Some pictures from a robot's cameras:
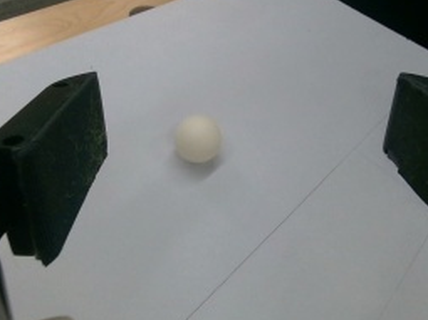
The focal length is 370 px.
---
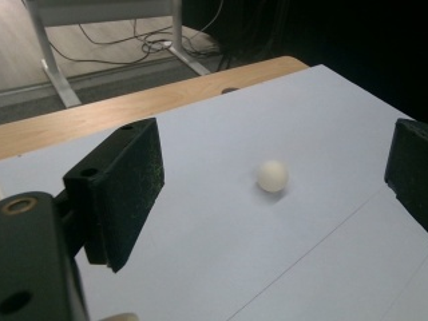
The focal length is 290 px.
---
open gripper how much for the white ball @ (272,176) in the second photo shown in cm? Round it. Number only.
4
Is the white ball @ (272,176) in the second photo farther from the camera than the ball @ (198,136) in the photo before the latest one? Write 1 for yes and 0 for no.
1
